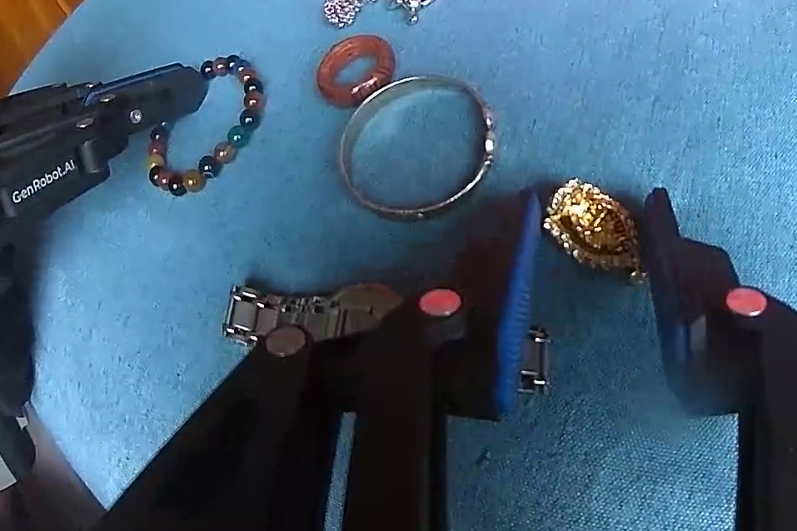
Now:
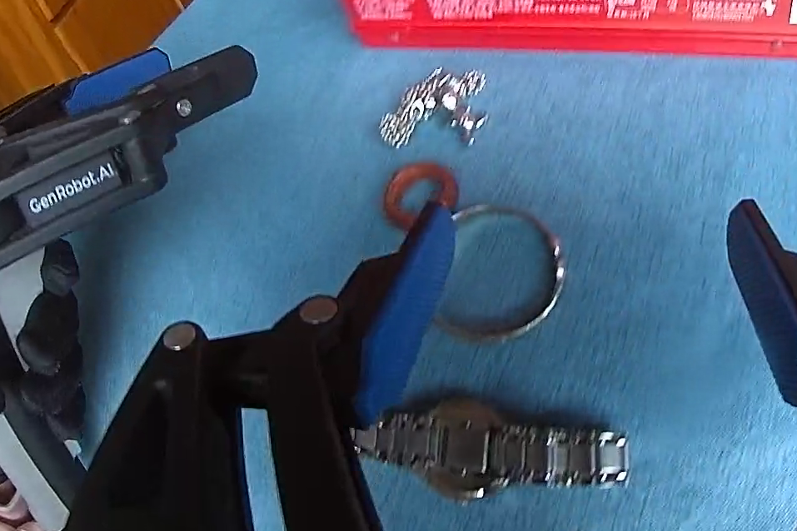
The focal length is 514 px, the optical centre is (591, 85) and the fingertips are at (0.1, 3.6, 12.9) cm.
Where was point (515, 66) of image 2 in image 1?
out of view
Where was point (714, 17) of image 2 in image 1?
out of view
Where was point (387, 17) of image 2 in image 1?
out of view
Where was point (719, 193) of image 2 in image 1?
[673, 74]
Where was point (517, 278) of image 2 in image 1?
[445, 150]
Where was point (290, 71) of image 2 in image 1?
out of view
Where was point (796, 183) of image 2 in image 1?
[760, 70]
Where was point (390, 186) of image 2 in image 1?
[326, 59]
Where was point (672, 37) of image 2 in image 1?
out of view
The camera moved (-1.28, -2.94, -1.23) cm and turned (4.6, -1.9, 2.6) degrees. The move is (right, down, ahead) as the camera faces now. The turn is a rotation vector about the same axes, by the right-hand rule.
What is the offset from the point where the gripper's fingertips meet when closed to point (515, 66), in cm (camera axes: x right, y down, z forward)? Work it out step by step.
Same point in image 1: out of view, so can't triangulate
Depth by eye ≈ 22.9 cm
Right of the camera = (x - centre x) * depth / focal length = (515 - 591) * 22.9 / 514 = -3.4 cm
Down from the camera = (y - centre y) * depth / focal length = (66 - 85) * 22.9 / 514 = -0.8 cm
From the fingertips = (right, down, depth) - fingertips = (-3.4, -0.8, 22.9) - (0.1, 3.6, 12.9) = (-3.5, -4.4, 10.0) cm
Between the fingers? no
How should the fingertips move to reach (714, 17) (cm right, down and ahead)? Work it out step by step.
Same point in image 1: out of view, so can't triangulate
Depth by eye ≈ 20.4 cm
Right of the camera ≈ 5.0 cm
Down from the camera ≈ -2.8 cm
From the fingertips = (right, down, depth) - fingertips = (5.0, -2.8, 20.4) - (0.1, 3.6, 12.9) = (4.9, -6.4, 7.5) cm
Between the fingers? no
